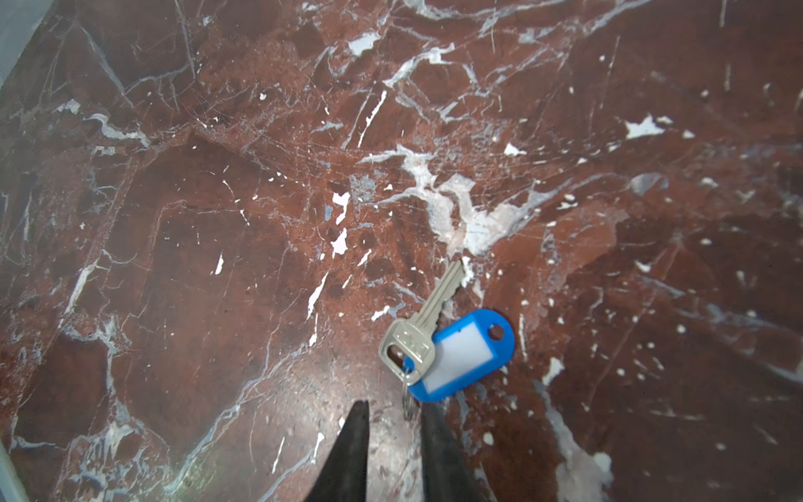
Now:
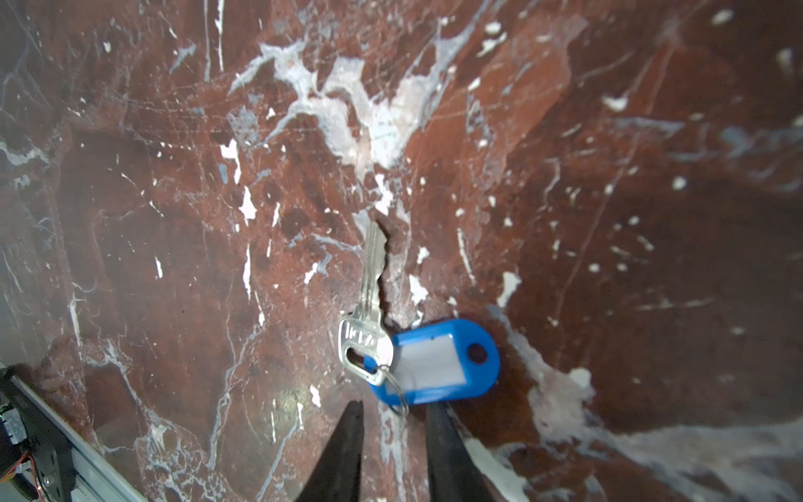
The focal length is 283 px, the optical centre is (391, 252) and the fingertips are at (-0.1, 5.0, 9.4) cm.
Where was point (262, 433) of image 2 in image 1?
[261, 459]
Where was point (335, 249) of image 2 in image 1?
[411, 300]
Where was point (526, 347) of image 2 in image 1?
[561, 424]
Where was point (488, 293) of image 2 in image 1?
[536, 370]
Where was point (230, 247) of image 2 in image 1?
[307, 269]
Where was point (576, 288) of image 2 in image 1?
[606, 384]
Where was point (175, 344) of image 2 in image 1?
[199, 340]
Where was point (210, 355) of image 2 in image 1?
[236, 361]
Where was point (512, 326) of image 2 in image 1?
[552, 404]
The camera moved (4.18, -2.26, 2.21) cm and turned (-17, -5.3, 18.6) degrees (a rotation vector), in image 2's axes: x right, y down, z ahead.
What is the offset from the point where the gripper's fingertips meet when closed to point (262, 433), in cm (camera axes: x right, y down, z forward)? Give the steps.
Same point in image 1: (261, 459)
Lens distortion: small
Corrected for the turn = (261, 459) rotated by (17, 5.3, -18.6) degrees = (356, 368)
Parallax in x = 356 - 262 = 94 px
Pixels from centre = 356 - 391 = -35 px
Depth = (focal length × move right - pixels from centre × move ahead) / parallax = (283 × 4.18 - (-35) × 2.21) / 94 = (1182.94 - (-77.35)) / 94 = 1260.29 / 94 = 13.4 cm
Right of the camera ≈ -6.1 cm
Down from the camera ≈ 8.0 cm
From the fingertips = (right, down, depth) - fingertips = (-6.1, 8.0, 13.4) - (-0.1, 5.0, 9.4) = (-6.0, 3.0, 4.0) cm
Would closing now pinch that exact spot? no
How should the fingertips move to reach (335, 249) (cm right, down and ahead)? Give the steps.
Same point in image 1: (411, 300)
Lens distortion: small
Corrected for the turn = (411, 300) rotated by (17, 5.3, -18.6) degrees = (438, 204)
Parallax in x = 438 - 335 = 103 px
Pixels from centre = 438 - 391 = 47 px
Depth = (focal length × move right - pixels from centre × move ahead) / parallax = (283 × 4.18 - 47 × 2.21) / 103 = (1182.94 - 103.87) / 103 = 1079.07 / 103 = 10.5 cm
Right of the camera = (x - centre x) × depth / focal length = (335 - 391) × 10.5 / 283 = -2.1 cm
Down from the camera = (y - centre y) × depth / focal length = (249 - 252) × 10.5 / 283 = -0.1 cm
From the fingertips = (right, down, depth) - fingertips = (-2.1, -0.1, 10.5) - (-0.1, 5.0, 9.4) = (-2.0, -5.1, 1.1) cm
Would closing now pinch that exact spot? no
